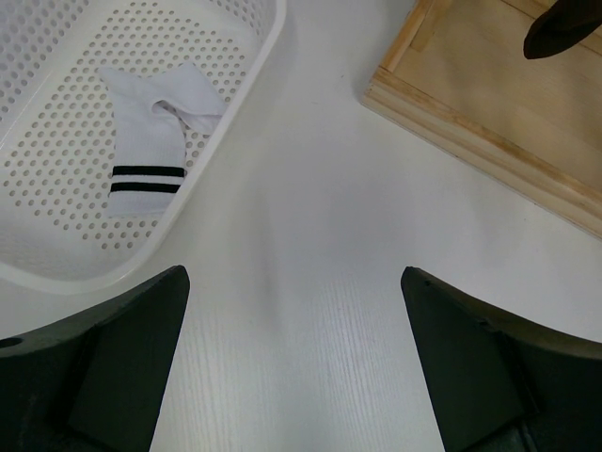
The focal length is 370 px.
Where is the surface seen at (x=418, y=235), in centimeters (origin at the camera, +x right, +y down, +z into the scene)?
(12.5, 0.7, 39.5)

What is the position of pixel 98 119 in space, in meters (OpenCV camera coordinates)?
(-0.216, -0.117, 0.385)

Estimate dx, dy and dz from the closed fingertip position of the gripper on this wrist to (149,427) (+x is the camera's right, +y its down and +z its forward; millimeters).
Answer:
(-45, 40, -39)

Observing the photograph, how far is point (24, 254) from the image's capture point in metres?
0.318

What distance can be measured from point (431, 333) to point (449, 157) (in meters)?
0.340

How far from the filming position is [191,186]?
11.70 inches

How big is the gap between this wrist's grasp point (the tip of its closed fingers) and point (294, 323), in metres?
0.229

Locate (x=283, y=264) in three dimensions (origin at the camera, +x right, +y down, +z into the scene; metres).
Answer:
(-0.019, 0.035, 0.376)

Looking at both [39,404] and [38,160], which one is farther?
[38,160]

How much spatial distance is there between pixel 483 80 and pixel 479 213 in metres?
0.164

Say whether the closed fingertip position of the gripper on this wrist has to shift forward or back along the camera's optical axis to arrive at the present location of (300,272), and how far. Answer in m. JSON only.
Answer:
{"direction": "forward", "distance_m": 0.227}

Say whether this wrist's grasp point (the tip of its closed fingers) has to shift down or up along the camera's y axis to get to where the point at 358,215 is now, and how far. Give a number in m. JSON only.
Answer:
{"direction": "up", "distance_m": 0.035}

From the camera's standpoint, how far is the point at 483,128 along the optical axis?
369 mm

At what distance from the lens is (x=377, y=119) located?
16.35 inches

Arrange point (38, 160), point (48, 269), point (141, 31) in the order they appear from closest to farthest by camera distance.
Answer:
point (48, 269) < point (38, 160) < point (141, 31)

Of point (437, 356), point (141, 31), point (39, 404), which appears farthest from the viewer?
point (141, 31)

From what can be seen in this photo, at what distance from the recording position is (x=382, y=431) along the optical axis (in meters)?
0.354

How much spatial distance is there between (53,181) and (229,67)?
22.0 centimetres

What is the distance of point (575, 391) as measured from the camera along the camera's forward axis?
0.057 m

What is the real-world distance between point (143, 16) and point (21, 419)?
460 mm

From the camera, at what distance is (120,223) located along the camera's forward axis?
1.196 feet

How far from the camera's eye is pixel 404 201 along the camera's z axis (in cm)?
40.1

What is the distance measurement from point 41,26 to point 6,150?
12.9 cm

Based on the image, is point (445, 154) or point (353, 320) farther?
point (445, 154)

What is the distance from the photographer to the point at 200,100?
39.0cm

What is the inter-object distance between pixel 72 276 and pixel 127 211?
8.7cm

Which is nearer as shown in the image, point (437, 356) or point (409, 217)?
point (437, 356)
